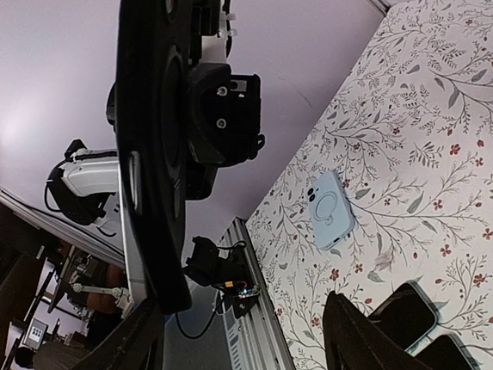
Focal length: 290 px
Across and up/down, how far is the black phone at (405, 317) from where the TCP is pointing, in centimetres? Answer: 18.5 centimeters to the right, then 18.1 centimeters down
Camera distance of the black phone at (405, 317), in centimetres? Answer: 26.0 centimeters
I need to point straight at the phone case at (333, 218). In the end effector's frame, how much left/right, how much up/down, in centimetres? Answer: 15.3 centimeters to the right, then 19.1 centimeters down
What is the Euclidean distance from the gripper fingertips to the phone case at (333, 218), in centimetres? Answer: 39.7 centimeters
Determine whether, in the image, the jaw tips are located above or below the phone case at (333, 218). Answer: below
